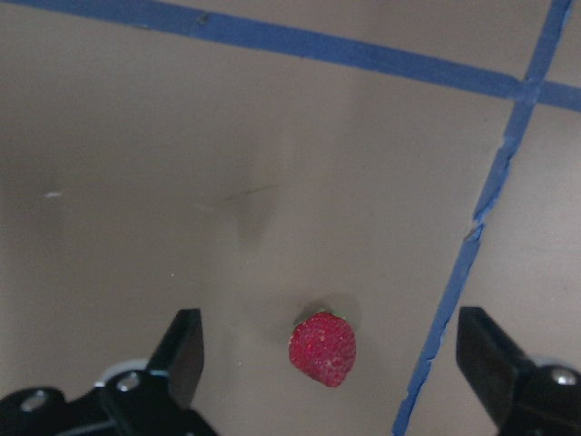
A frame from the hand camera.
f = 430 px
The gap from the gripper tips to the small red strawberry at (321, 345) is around 0.038 meters.
